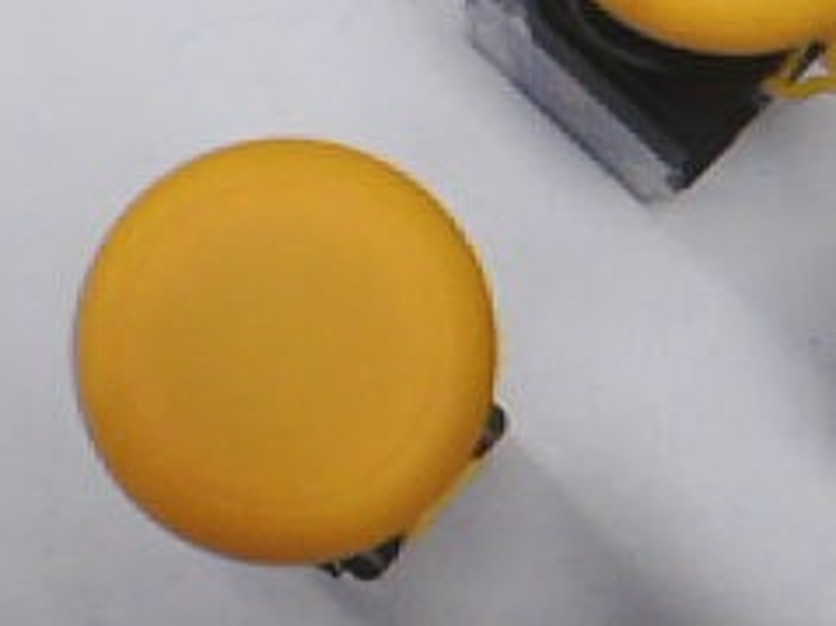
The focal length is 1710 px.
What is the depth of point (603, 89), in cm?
20.1
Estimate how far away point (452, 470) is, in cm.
15.0
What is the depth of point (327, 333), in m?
0.151
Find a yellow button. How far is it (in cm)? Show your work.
Location: (285, 309)
Endpoints: (286, 141), (286, 561)
Span in the image = 561 − 141 = 420 px
Real span ≈ 3.7 cm
Distance from the camera = focal length × real span / span in the image = 1710 × 3.7 / 420 = 15.1 cm
